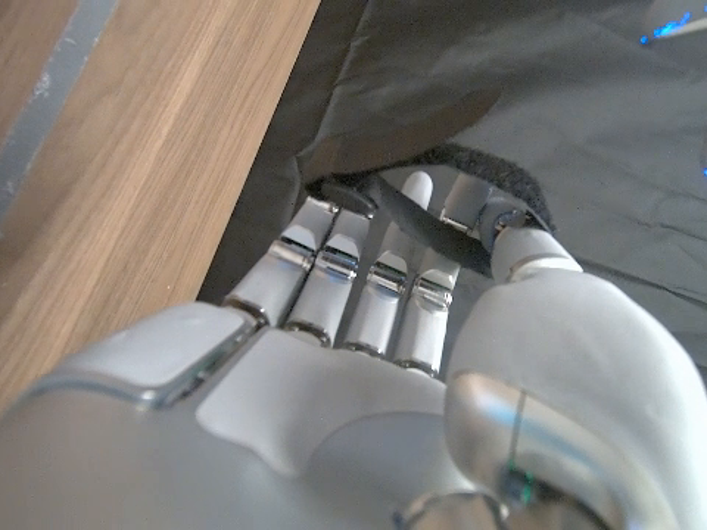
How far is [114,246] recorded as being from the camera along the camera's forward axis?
32.5 centimetres

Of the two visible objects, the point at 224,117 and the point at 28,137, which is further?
the point at 224,117

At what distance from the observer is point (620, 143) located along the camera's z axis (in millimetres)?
508

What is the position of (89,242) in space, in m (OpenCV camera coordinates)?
(-0.209, -0.016, 0.300)

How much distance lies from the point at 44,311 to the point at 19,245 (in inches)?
2.21

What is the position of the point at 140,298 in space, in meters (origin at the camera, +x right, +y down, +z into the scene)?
(-0.218, 0.033, 0.379)

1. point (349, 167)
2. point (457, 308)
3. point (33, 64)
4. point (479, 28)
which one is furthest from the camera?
point (479, 28)

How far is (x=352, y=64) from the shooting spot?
1.766 feet

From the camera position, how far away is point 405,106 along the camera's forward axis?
0.523 metres

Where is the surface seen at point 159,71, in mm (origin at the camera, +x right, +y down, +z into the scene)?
(-160, -151, 311)

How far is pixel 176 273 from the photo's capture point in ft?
1.386

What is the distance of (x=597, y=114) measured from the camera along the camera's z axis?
1.686 feet

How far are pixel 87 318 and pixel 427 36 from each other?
57.2cm

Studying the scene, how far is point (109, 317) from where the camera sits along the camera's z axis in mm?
345

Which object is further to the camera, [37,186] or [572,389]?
[37,186]

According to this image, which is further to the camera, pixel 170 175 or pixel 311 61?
pixel 311 61

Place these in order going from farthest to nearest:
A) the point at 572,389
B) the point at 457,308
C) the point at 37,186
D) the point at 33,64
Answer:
the point at 457,308
the point at 37,186
the point at 33,64
the point at 572,389

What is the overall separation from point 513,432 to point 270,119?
0.553m

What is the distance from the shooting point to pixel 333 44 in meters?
0.546

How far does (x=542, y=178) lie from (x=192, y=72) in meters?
0.494

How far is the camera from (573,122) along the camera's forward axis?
0.514 m

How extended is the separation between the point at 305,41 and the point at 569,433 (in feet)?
2.050

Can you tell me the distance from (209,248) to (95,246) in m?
0.171
